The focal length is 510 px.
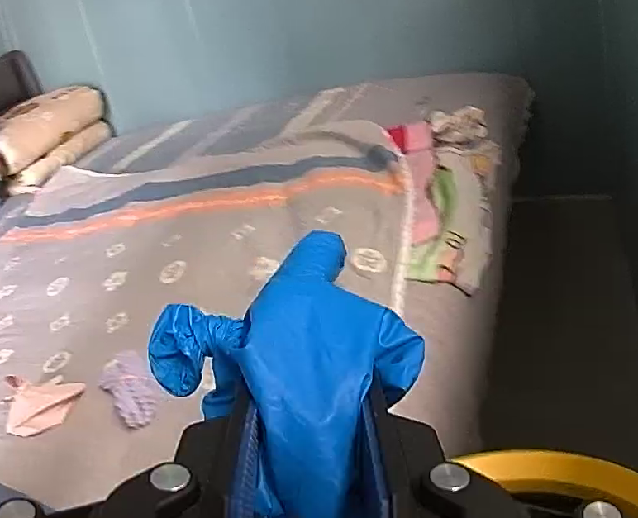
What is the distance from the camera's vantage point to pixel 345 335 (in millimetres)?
124

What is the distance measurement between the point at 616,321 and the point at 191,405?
3.343 feet

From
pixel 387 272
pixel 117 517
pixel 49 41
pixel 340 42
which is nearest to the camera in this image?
pixel 117 517

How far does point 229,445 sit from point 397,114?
1.31 m

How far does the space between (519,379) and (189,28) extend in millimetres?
1721

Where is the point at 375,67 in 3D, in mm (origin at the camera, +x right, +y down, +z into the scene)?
(197, -660, 1661)

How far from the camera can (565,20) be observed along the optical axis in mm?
1319

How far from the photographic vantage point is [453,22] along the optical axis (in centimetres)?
147.3

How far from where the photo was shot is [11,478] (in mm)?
461

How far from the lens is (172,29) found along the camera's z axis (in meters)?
1.86

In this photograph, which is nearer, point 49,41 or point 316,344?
point 316,344

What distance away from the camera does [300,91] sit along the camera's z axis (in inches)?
71.73

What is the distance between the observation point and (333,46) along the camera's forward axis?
65.97 inches

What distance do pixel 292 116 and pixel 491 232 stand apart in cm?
99.7

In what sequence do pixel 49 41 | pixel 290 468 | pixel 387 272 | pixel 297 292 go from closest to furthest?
pixel 290 468, pixel 297 292, pixel 387 272, pixel 49 41

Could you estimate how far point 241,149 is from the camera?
140.3 centimetres

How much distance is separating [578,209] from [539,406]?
2.835 ft

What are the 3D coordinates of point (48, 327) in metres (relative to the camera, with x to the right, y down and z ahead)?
(-0.450, 0.116, 0.757)

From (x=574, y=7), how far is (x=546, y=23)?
11.0cm

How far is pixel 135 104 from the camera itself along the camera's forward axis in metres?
2.14

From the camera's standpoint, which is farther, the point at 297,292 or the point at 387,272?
the point at 387,272

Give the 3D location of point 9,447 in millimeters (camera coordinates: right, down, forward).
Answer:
(-380, 234, 511)

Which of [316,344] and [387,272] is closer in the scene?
[316,344]
